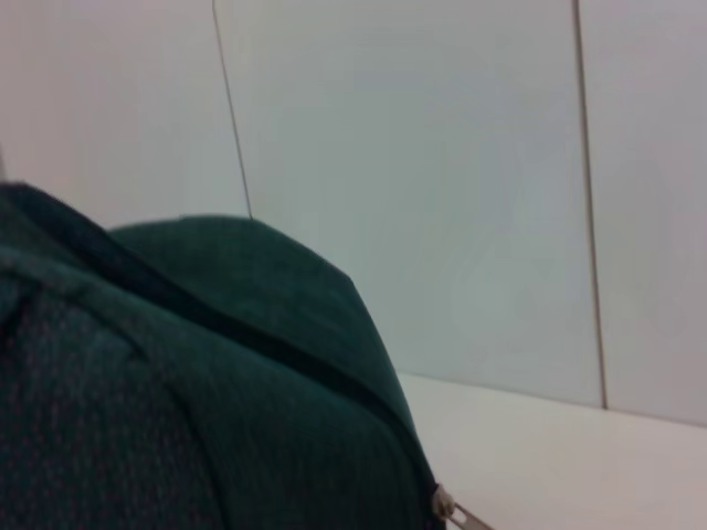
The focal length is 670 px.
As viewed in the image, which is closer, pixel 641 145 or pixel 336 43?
pixel 641 145

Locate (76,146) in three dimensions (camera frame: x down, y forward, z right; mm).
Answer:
(-168, 935, -394)

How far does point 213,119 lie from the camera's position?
0.689 metres

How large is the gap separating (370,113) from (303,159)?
0.096 metres

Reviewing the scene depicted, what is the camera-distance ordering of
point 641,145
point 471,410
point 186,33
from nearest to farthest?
1. point 641,145
2. point 471,410
3. point 186,33

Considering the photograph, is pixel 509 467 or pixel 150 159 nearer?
pixel 509 467

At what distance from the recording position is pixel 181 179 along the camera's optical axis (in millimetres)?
761

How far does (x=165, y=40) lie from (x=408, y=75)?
34.1 cm

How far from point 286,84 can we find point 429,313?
0.241 metres

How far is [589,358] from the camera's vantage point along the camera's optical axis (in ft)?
1.475

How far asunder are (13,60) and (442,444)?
923 millimetres

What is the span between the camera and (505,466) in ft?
1.386

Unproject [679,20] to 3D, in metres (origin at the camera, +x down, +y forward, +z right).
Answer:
(-0.134, 0.366, 0.173)

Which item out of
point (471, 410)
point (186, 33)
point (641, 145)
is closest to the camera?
point (641, 145)

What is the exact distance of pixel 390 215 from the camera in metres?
0.545

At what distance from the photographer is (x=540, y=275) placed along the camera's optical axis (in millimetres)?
461

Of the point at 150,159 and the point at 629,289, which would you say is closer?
the point at 629,289

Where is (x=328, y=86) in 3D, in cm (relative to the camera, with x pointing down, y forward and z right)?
(-15.2, 56.2, -2.7)

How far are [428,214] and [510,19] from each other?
0.152 metres

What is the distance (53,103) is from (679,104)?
0.858 m

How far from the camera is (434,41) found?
1.567 ft

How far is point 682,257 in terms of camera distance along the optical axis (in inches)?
15.50

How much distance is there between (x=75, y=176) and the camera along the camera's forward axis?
961 mm
